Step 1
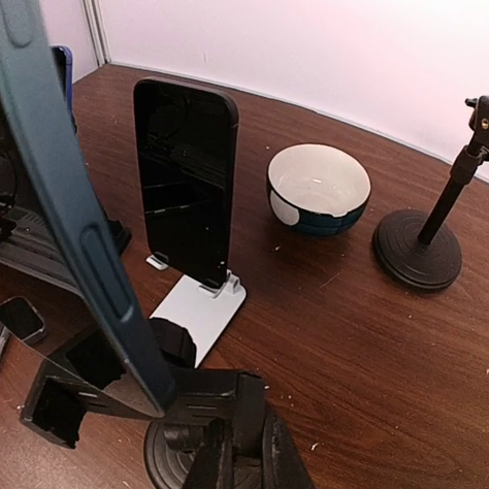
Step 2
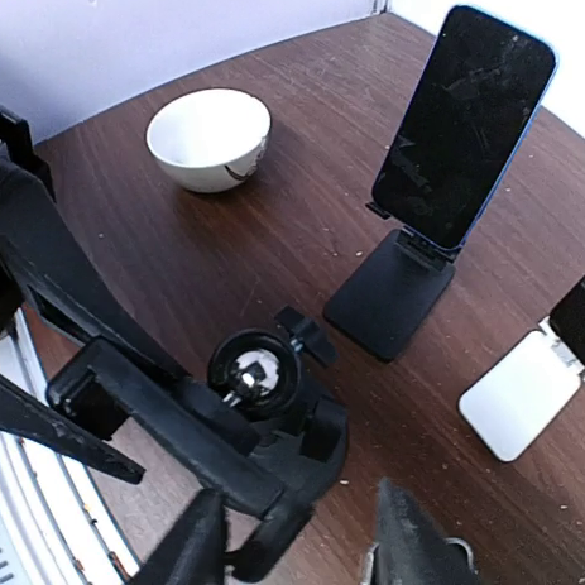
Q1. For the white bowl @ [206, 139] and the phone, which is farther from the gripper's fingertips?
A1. white bowl

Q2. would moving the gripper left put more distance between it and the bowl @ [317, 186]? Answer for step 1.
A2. Yep.

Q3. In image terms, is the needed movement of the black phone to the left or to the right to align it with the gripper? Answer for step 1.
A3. right

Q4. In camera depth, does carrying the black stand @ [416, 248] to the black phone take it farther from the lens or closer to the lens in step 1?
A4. closer

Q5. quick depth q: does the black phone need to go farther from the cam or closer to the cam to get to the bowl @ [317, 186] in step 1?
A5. farther

